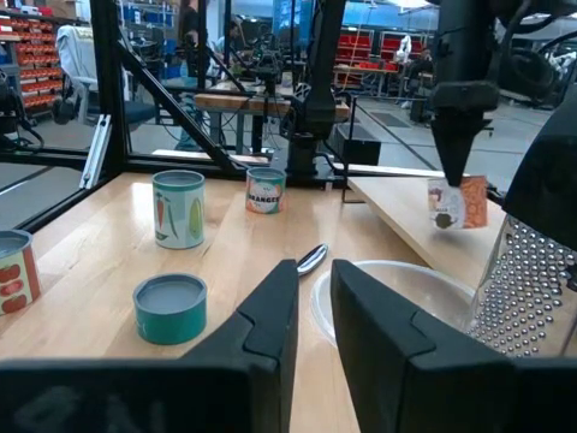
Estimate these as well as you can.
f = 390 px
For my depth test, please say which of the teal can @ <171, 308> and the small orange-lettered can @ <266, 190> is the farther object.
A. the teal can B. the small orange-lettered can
B.

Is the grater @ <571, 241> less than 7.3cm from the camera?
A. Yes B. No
B.

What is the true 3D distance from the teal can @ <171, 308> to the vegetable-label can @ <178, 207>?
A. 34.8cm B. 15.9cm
B.

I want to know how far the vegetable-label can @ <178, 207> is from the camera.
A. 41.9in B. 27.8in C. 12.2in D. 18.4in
D.

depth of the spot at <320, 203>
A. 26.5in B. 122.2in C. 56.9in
A.

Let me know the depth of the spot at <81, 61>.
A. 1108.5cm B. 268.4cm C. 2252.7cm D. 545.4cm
B.

